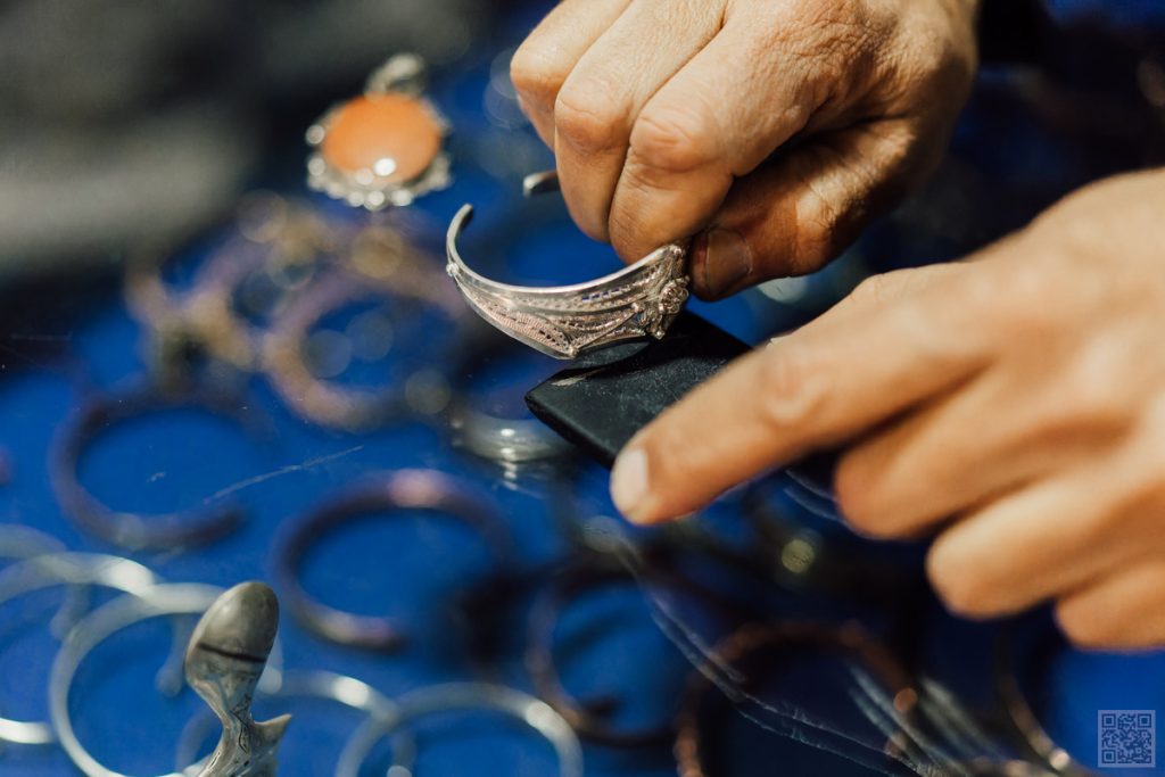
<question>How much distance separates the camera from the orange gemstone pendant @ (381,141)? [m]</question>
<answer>0.448</answer>
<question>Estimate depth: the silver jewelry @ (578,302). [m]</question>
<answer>0.352</answer>
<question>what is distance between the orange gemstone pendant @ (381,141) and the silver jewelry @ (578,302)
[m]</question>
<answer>0.120</answer>
